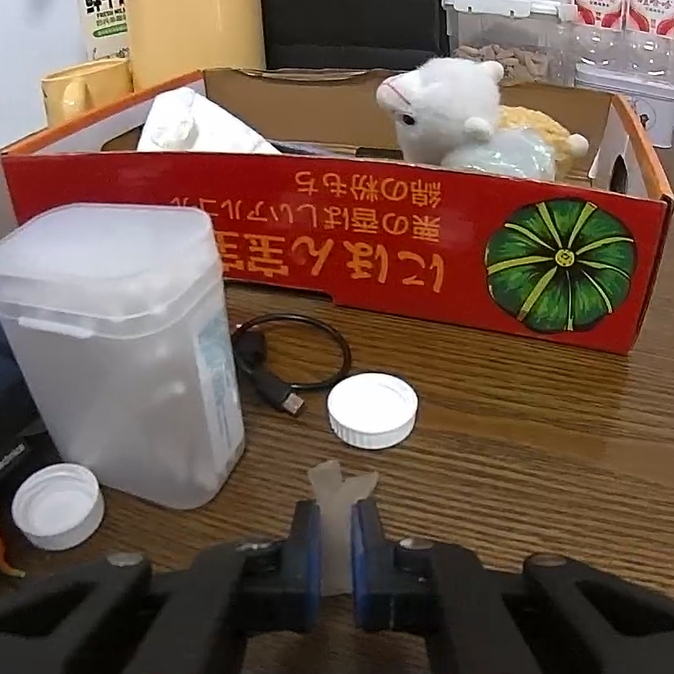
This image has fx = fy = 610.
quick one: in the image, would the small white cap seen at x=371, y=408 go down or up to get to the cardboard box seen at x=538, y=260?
Up
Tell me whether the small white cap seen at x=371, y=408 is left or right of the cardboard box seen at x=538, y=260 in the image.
Left
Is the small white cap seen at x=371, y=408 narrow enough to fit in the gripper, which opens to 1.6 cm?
No
